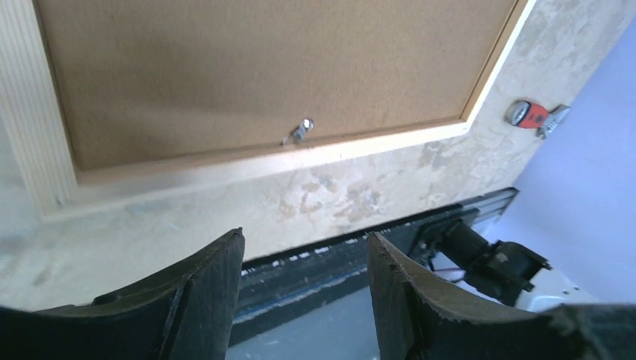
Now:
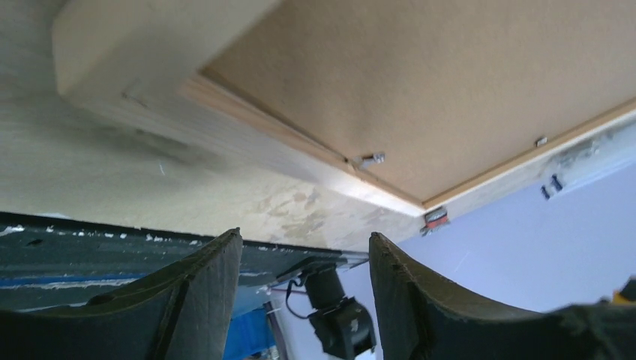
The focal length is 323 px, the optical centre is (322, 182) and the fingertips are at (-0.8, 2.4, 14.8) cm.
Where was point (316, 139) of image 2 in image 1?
[227, 149]
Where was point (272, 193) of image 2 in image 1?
[280, 197]
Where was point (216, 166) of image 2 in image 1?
[205, 205]
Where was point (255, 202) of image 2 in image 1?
[275, 211]
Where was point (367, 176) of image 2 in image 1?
[320, 142]
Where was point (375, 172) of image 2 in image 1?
[328, 133]
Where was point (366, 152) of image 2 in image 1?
[291, 128]
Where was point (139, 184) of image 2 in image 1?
[172, 241]
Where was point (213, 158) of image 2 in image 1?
[195, 199]
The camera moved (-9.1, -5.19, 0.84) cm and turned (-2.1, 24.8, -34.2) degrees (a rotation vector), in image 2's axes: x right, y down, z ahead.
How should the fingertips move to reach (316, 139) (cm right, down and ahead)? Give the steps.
Match in image 1: (227, 149)
Lens distortion: small
With the camera's turn undone = (227, 149) rotated by (2.1, -24.8, 34.2) degrees = (102, 21)
Shift in x = 102 - 316 = -214 px
Pixels from centre = 102 - 322 = -220 px
Depth = (focal length * move right - pixels from centre * move ahead) / shift = (323 * (-9.1) - (-220) * 0.84) / (-214) = (-2939.3 - (-184.8)) / (-214) = -2754.5 / (-214) = 12.9 cm
Right of the camera = (x - centre x) * depth / focal length = (316 - 322) * 12.9 / 323 = -0.2 cm
Down from the camera = (y - centre y) * depth / focal length = (139 - 182) * 12.9 / 323 = -1.7 cm
Offset = (right, down, depth) - fingertips = (-0.2, -1.7, 12.9) - (-0.8, 2.4, 14.8) = (0.6, -4.1, -1.9) cm
Would closing now pinch that exact spot? no
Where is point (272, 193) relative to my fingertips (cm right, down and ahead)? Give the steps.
Match in image 1: (280, 197)
Lens distortion: small
With the camera's turn undone = (280, 197) rotated by (2.1, -24.8, 34.2) degrees = (130, 111)
Shift in x = 130 - 272 = -142 px
Pixels from centre = 130 - 322 = -192 px
Depth = (focal length * move right - pixels from centre * move ahead) / shift = (323 * (-9.1) - (-192) * 0.84) / (-142) = (-2939.3 - (-161.28)) / (-142) = -2778.02 / (-142) = 19.6 cm
Right of the camera = (x - centre x) * depth / focal length = (272 - 322) * 19.6 / 323 = -3.0 cm
Down from the camera = (y - centre y) * depth / focal length = (193 - 182) * 19.6 / 323 = 0.7 cm
Offset = (right, down, depth) - fingertips = (-3.0, 0.7, 19.6) - (-0.8, 2.4, 14.8) = (-2.2, -1.7, 4.8) cm
Would closing now pinch that exact spot? no
